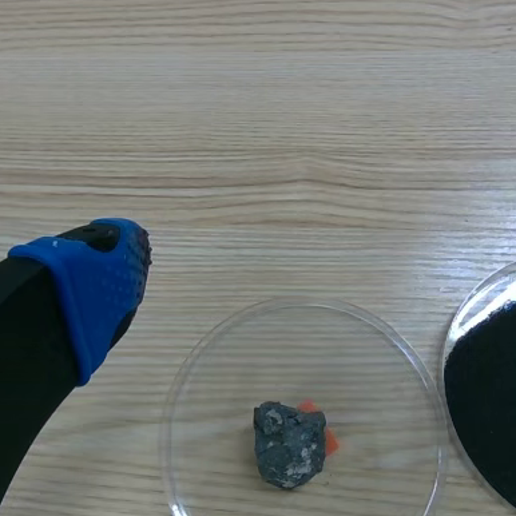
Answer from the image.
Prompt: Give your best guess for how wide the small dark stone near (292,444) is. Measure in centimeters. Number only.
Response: 2.2

